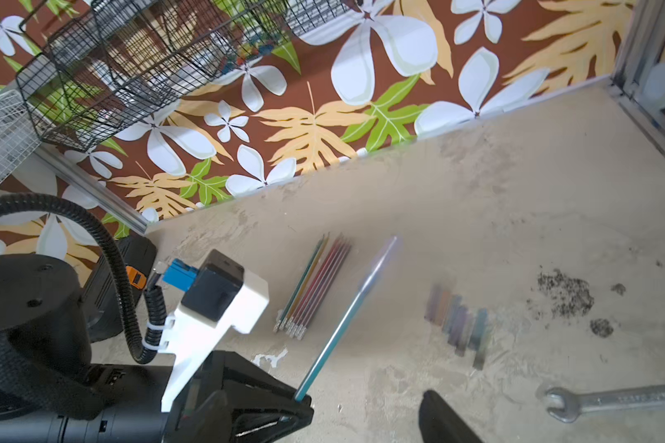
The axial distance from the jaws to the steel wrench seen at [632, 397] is 4.4 in.
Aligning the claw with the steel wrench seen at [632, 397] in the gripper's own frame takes 11.2 in to the right and 5.6 in down.
